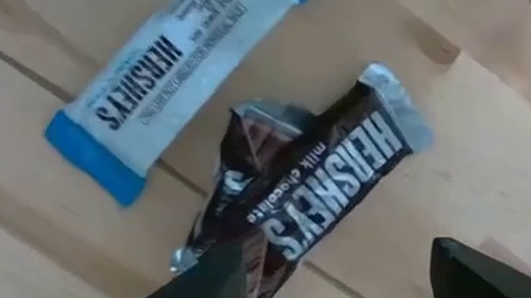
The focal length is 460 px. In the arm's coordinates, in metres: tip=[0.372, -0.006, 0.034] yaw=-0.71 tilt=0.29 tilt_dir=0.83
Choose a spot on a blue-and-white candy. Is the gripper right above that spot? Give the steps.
Blue-and-white candy: pixel (182, 63)
Spot straight below the gripper: (340, 231)
Error right in the picture ≈ -0.046 m
Error up in the picture ≈ 0.051 m
Picture right, in the arm's axes = (cos(yaw), sin(yaw)) = (cos(-0.71), sin(-0.71)) = (0.758, -0.652)
Picture up, in the arm's axes = (-sin(yaw), cos(yaw)) = (0.652, 0.758)
Move = error right × picture right + error up × picture up = -0.046 × (0.758, -0.652) + 0.051 × (0.652, 0.758) = (-0.002, 0.069) m
Target = tip + move = (0.372, -0.006) + (-0.002, 0.069) = (0.370, 0.063) m
Length of the move = √((-0.002)² + 0.069²) = 0.069 m
Lined up (within 0.02 m)? 0.069 ≥ 0.02, so no
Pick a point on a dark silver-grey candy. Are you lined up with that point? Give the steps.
Dark silver-grey candy: pixel (310, 190)
Spot straight below the gripper: (340, 231)
Error right in the picture ≈ -0.010 m
Error up in the picture ≈ 0.014 m
Picture right, in the arm's axes = (cos(yaw), sin(yaw)) = (cos(-0.71), sin(-0.71)) = (0.758, -0.652)
Picture up, in the arm's axes = (-sin(yaw), cos(yaw)) = (0.652, 0.758)
Move = error right × picture right + error up × picture up = -0.010 × (0.758, -0.652) + 0.014 × (0.652, 0.758) = (0.002, 0.017) m
Target = tip + move = (0.372, -0.006) + (0.002, 0.017) = (0.374, 0.011) m
Length of the move = √(0.002² + 0.017²) = 0.017 m
Lined up (within 0.02 m)? 0.017 < 0.02, so yes
